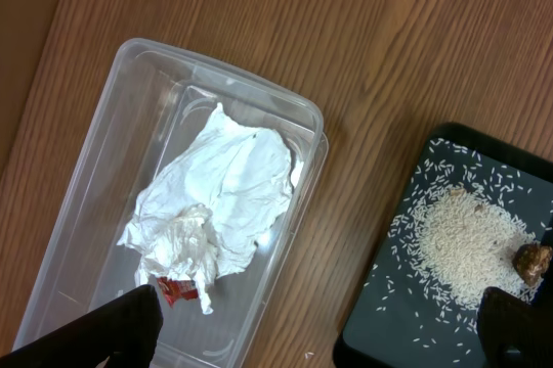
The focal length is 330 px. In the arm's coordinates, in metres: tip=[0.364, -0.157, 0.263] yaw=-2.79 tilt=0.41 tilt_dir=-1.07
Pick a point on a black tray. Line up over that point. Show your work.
Black tray: pixel (376, 343)
Going straight down, the gripper lands at: (335, 208)
Offset right in the picture ≈ 0.046 m
Offset up in the picture ≈ -0.148 m
Picture right, in the arm's axes = (cos(yaw), sin(yaw)) = (cos(-2.79), sin(-2.79)) = (-0.939, -0.344)
Picture up, in the arm's axes = (-sin(yaw), cos(yaw)) = (0.344, -0.939)
Move = offset right × picture right + offset up × picture up = 0.046 × (-0.939, -0.344) + (-0.148) × (0.344, -0.939) = (-0.094, 0.123) m
Goal = tip + move = (0.364, -0.157) + (-0.094, 0.123) = (0.270, -0.034) m
Distance to move = √((-0.094)² + 0.123²) = 0.155 m
Already lined up (within 0.02 m)? 0.155 ≥ 0.02, so no
